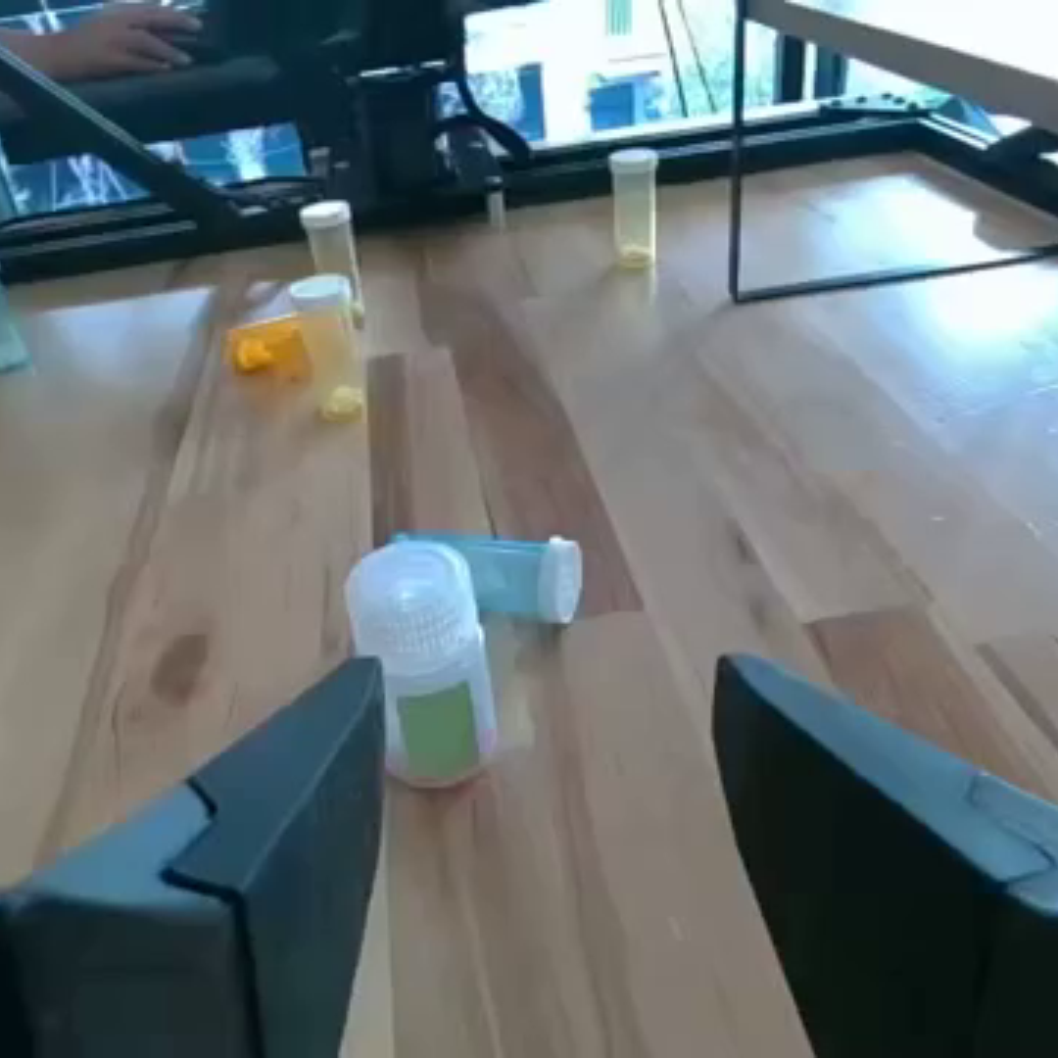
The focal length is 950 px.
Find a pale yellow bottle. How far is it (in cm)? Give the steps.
Pixel: (321, 295)
Edge pixels: (317, 278), (352, 418)
Size in the image = sqrt((352 - 317)**2 + (418 - 278)**2) = 144 px
Actual size ~ 6.5 cm
Distance = focal length * actual size / size in the image = 950 * 6.5 / 144 = 42.9 cm
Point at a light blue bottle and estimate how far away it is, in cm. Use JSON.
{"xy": [524, 571], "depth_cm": 30.2}
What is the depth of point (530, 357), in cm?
47.4
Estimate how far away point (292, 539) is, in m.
0.367
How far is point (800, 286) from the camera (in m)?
0.507
